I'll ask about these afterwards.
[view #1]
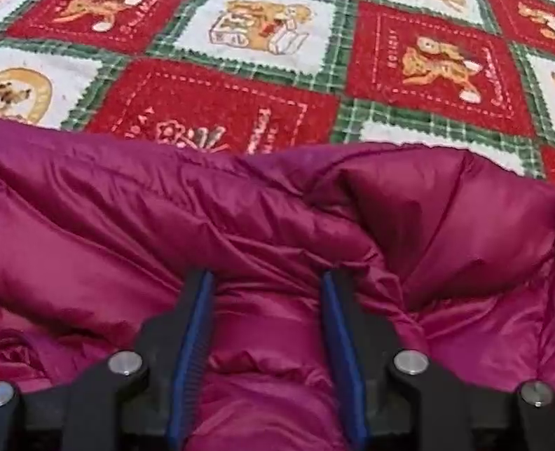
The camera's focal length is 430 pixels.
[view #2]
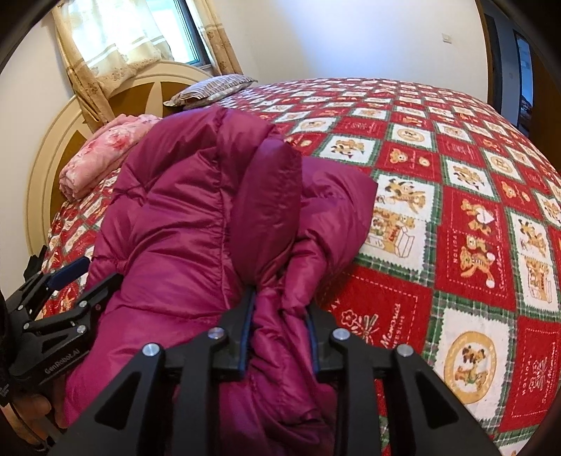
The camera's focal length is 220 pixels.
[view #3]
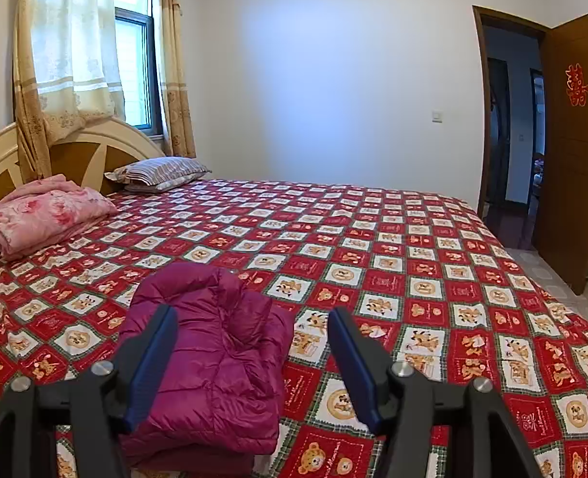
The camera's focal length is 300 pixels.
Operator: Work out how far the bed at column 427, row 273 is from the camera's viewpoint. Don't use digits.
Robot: Sixty-three centimetres
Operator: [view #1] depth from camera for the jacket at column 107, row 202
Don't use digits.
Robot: Eleven centimetres
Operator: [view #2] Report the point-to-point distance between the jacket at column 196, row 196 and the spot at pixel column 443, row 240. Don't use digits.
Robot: Nineteen centimetres
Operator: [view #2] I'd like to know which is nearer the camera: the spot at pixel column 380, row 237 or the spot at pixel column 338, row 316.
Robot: The spot at pixel column 338, row 316
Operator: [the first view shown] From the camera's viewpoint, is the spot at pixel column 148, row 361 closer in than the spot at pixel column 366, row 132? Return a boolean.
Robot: True
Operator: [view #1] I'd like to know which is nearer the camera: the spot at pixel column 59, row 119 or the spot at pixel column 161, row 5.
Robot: The spot at pixel column 59, row 119
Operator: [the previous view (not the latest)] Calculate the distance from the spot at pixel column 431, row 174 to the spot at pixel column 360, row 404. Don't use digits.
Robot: Twenty-six centimetres
